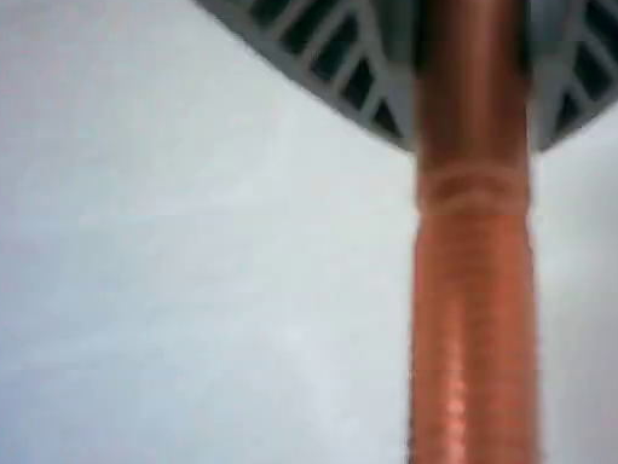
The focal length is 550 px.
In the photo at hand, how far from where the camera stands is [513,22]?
0.081 metres

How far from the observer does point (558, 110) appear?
8.2 centimetres

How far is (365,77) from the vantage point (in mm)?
81

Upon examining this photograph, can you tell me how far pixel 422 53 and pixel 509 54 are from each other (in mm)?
12

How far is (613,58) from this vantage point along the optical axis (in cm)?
7.2

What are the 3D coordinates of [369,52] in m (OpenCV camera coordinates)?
(0.008, -0.023, 0.073)

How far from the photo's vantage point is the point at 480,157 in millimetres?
76

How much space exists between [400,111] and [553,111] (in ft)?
0.074

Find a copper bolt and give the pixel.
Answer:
(472, 328)

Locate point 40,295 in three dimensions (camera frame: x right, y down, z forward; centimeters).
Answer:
(-7.9, 1.9, 16.4)

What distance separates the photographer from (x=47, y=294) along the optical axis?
0.164 m

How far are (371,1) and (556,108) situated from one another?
34mm

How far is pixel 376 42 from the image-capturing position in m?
0.071

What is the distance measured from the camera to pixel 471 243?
0.246 ft
